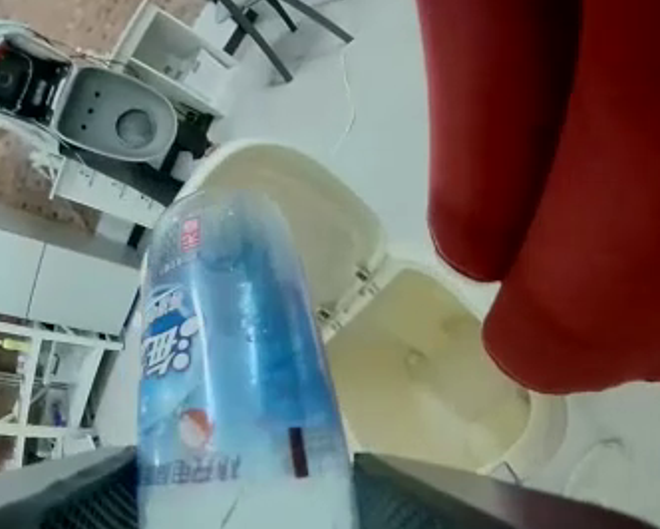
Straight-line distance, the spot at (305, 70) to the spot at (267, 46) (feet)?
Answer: 0.7 ft
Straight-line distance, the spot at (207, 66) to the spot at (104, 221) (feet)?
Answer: 4.3 ft
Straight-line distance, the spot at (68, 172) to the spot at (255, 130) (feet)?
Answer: 3.3 ft
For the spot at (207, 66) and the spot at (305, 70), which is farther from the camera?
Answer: The spot at (207, 66)
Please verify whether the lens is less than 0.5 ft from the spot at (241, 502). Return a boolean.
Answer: True
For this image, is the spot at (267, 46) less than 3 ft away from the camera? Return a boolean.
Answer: False
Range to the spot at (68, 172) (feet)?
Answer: 3.8 ft
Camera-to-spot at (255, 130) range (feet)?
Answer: 4.6 ft
